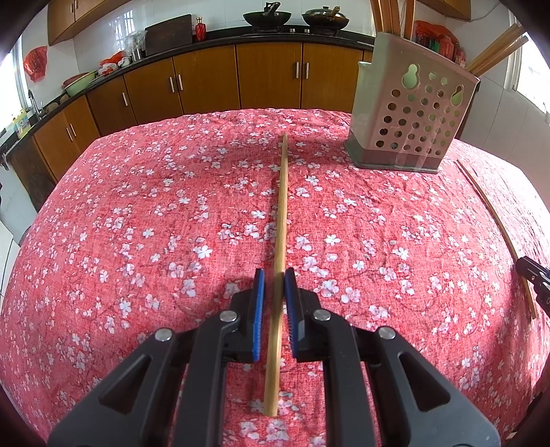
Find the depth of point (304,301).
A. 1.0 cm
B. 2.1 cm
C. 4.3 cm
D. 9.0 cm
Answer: D.
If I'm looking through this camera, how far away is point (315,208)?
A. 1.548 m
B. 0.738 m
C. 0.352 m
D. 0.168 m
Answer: D.
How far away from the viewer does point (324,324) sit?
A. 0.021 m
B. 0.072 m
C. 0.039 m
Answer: B.
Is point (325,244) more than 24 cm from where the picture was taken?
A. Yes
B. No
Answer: B.
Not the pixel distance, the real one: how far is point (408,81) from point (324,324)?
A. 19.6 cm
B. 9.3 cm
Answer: A.
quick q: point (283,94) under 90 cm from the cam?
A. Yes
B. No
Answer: B.
